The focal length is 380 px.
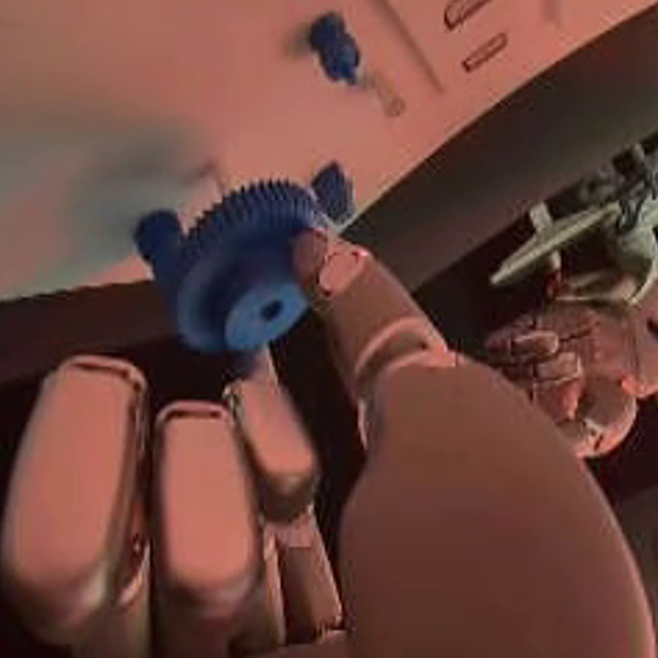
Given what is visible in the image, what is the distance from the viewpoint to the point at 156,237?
0.156 m

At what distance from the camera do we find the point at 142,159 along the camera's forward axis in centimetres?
12.8

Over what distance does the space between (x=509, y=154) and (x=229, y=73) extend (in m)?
0.278

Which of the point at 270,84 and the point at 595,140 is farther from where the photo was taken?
the point at 595,140

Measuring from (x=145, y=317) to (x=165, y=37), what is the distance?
0.193 meters

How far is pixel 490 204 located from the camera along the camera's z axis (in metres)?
0.429

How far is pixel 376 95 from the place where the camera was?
6.60 inches

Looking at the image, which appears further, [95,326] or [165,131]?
[95,326]

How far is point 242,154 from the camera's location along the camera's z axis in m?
0.159

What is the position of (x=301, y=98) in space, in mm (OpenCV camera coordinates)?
(-12, -77, 148)

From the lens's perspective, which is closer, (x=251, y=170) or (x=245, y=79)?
(x=245, y=79)

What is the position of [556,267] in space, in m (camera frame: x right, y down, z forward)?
(1.144, -0.292, 1.697)

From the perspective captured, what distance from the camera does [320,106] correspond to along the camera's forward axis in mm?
158

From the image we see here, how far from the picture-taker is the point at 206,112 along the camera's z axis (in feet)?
0.420

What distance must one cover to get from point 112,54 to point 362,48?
91 mm

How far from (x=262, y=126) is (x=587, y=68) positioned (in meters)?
0.234

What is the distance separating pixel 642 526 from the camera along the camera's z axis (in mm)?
1942

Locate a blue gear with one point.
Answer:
[242,267]
